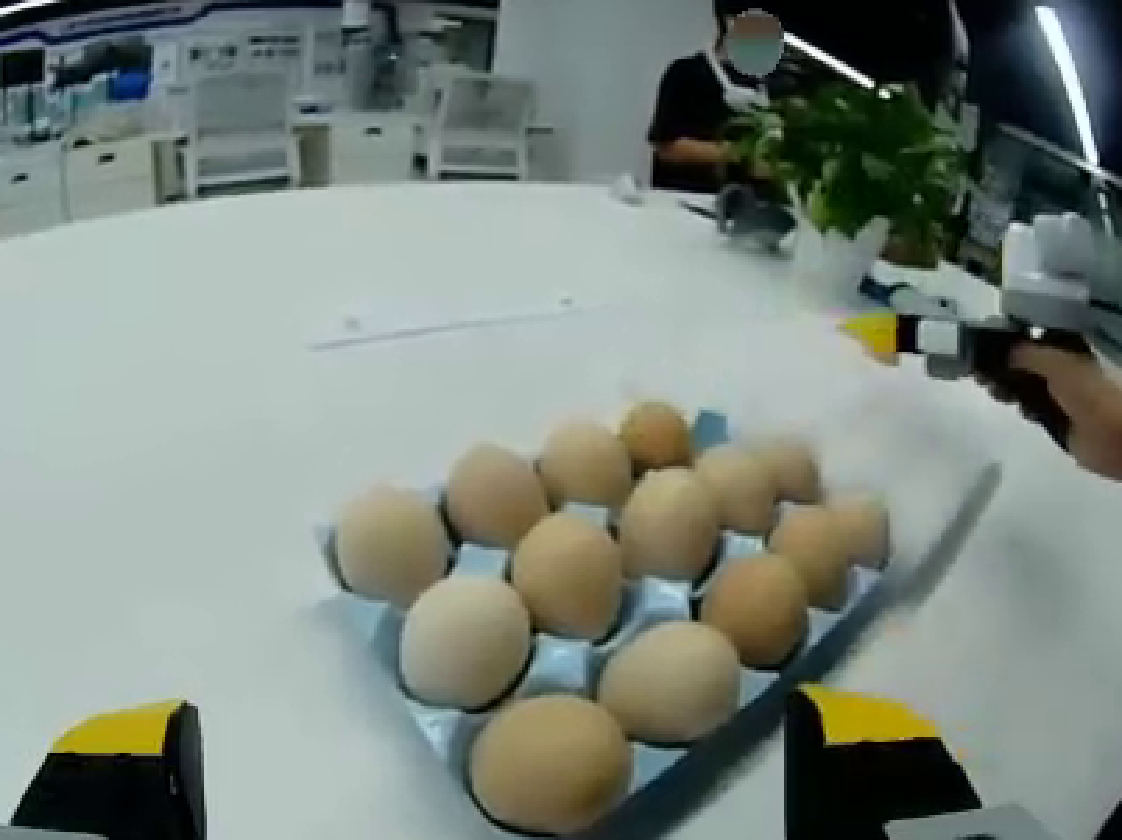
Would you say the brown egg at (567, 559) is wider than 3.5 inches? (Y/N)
N

